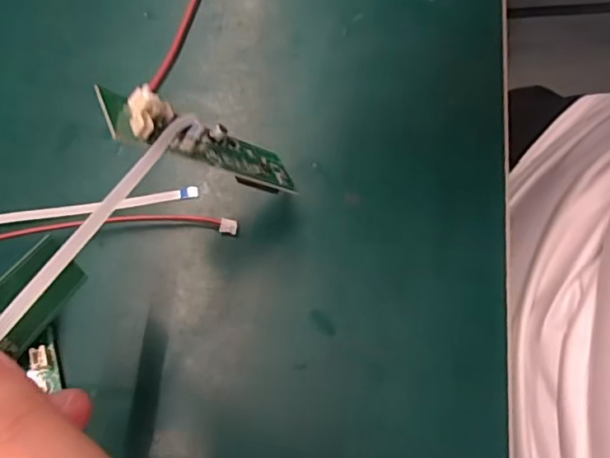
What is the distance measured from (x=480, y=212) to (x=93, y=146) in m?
0.175

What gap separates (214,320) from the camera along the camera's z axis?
23.1 cm

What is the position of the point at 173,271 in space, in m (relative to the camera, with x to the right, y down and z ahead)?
(-0.056, 0.018, 0.238)

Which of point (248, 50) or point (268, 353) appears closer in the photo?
point (268, 353)

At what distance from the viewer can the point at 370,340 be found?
228 mm

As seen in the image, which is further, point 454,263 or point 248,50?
point 248,50

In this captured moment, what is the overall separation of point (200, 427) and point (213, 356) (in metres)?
0.028

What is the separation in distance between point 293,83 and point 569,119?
0.738 ft

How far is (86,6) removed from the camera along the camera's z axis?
0.905 ft

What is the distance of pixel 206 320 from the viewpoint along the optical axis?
23.1 cm

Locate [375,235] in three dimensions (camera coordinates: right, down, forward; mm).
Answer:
(31, 3, 247)

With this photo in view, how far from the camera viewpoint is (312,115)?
0.261m

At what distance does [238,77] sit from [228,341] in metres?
0.123

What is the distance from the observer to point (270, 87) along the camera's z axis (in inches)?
10.44

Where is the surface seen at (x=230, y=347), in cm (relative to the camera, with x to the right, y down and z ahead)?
(-3.0, 4.8, 22.7)

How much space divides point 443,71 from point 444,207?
0.222ft

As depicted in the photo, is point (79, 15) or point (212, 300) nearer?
point (212, 300)

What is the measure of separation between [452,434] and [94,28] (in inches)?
9.58

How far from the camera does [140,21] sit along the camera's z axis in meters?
0.272

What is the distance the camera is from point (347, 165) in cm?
25.5

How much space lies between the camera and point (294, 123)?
25.9cm
